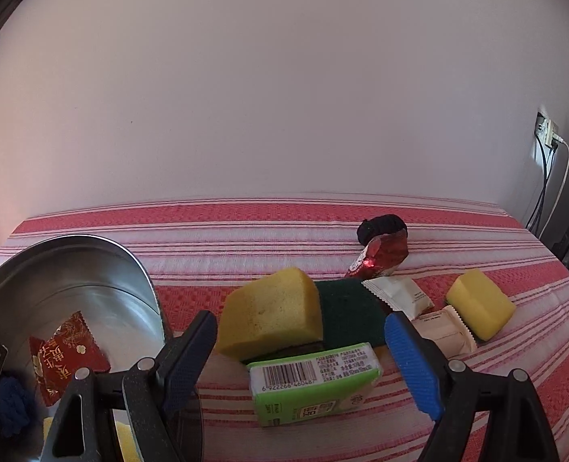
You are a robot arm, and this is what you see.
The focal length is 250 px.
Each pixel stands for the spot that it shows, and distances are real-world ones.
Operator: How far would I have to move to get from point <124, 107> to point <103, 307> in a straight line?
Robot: About 28.8 cm.
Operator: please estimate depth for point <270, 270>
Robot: About 24.3 cm.
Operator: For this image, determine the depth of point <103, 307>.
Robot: About 17.1 cm.
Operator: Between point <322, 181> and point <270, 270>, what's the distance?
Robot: About 21.0 cm.
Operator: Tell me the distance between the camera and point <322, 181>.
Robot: About 39.8 cm.
